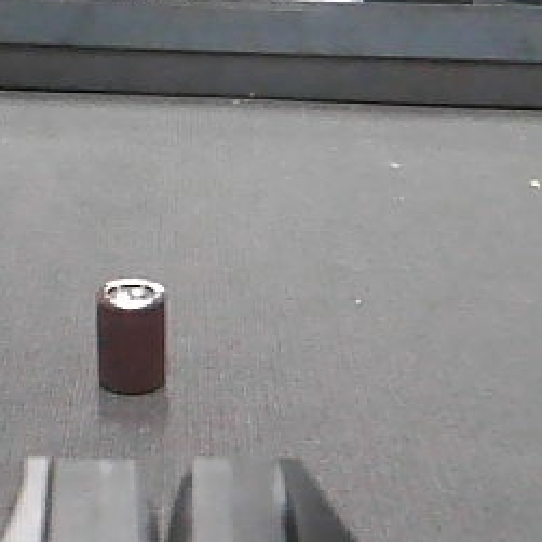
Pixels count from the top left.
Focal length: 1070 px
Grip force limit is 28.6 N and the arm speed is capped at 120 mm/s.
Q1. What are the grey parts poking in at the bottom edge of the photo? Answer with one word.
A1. Gripper

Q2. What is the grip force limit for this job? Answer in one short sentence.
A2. The grip force limit is 28.6 N.

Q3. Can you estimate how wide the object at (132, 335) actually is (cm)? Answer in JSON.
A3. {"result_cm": 2.8}

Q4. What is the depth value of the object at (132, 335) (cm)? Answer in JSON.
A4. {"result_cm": 44.6}

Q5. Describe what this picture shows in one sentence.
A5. A small dark reddish-brown cylinder with a shiny top stands on a grey speckled surface, with gripper fingers at the bottom edge and a dark raised border at the back.

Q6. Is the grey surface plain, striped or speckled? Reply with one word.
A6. Speckled

